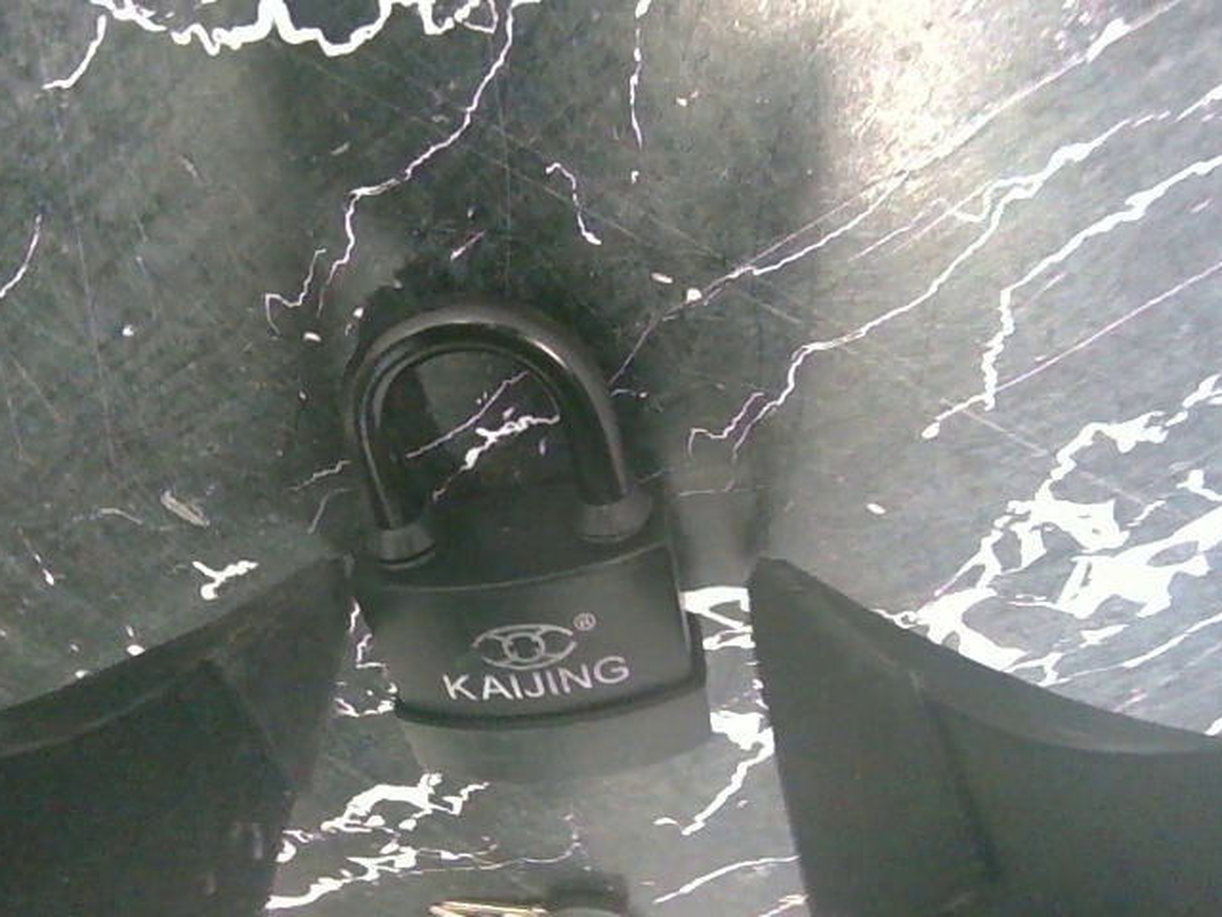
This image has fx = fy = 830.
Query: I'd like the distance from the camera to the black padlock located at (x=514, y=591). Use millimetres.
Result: 127 millimetres
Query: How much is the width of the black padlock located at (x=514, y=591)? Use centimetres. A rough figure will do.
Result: 5 centimetres
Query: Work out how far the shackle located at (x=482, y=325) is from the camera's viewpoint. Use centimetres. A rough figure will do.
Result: 11 centimetres
